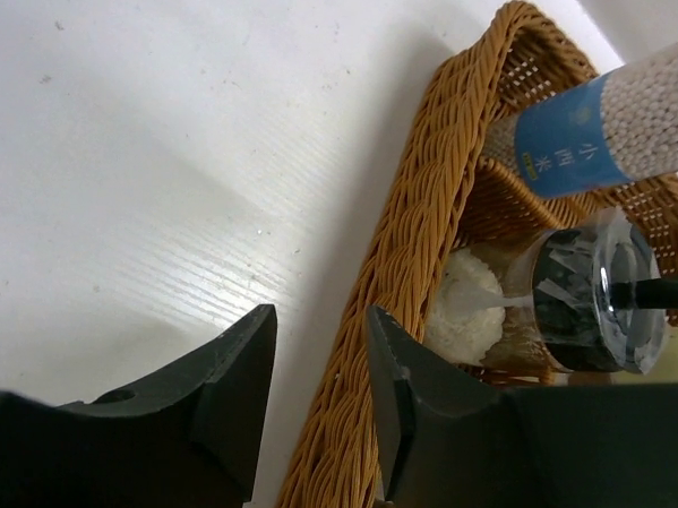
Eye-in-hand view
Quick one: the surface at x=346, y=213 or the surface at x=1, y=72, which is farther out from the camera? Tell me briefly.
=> The surface at x=346, y=213 is further away.
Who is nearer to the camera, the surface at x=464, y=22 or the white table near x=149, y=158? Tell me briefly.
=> The white table near x=149, y=158.
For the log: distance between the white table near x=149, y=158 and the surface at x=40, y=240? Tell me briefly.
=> They're about 2.2 inches apart.
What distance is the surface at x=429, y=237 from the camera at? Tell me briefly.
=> The camera is 7.8 inches from the surface at x=429, y=237.
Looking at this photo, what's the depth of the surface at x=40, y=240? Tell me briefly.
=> 6.6 inches, roughly.
